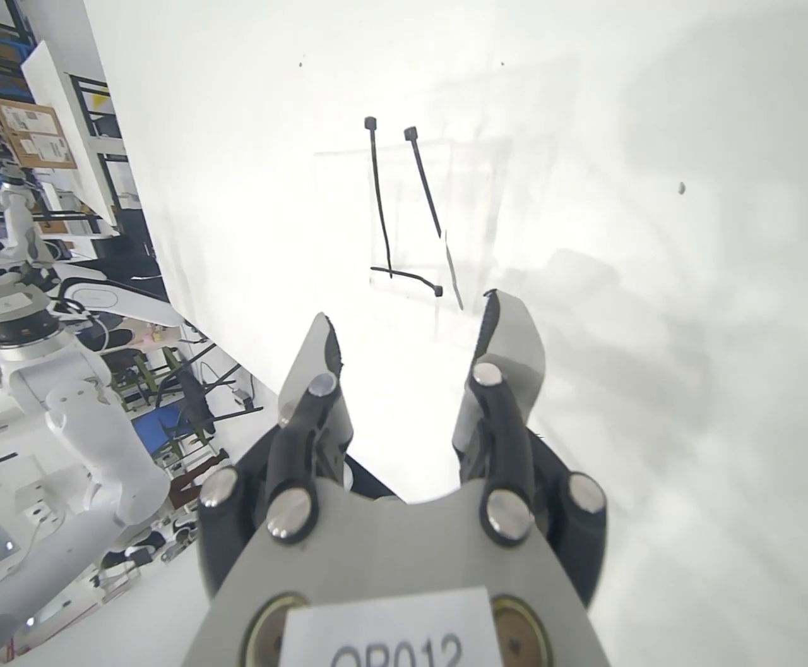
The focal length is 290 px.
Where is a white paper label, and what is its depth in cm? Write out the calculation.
Position in the image: (447, 628)
Endpoints: (285, 627), (493, 627)
Size in the image = 493 − 285 = 208 px
Actual size ≈ 3.4 cm
Distance from the camera = focal length × actual size / size in the image = 290 × 3.4 / 208 = 4.7 cm
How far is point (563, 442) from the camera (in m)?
0.161
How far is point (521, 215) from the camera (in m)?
0.142
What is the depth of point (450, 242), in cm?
17.0
